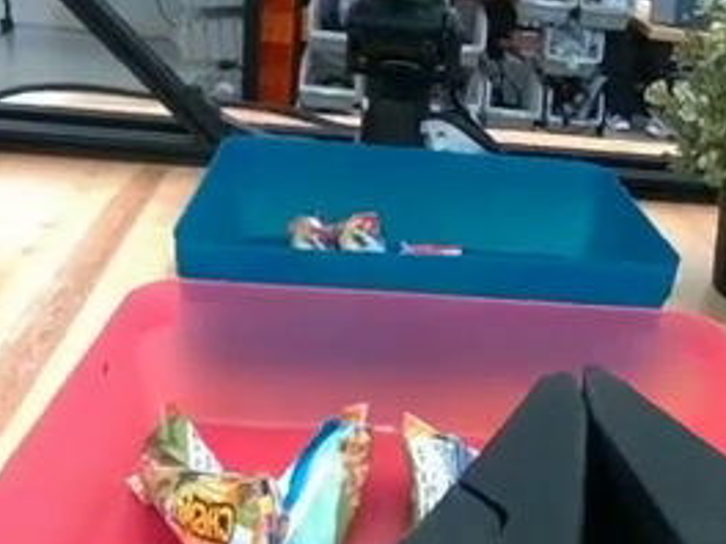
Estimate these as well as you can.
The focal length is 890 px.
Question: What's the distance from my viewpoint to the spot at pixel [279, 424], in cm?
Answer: 40.7

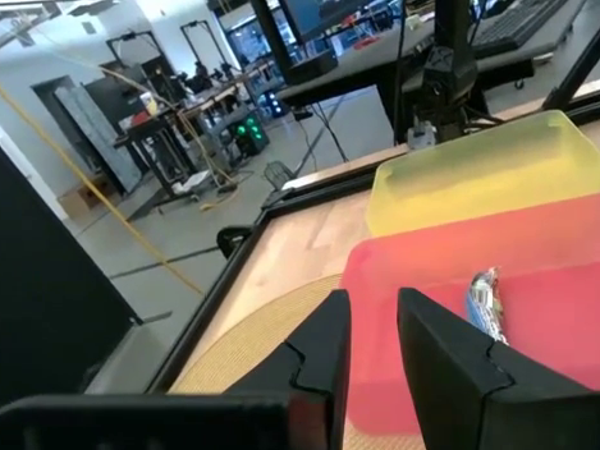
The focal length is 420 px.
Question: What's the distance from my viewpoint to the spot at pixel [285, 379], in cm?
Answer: 6.1

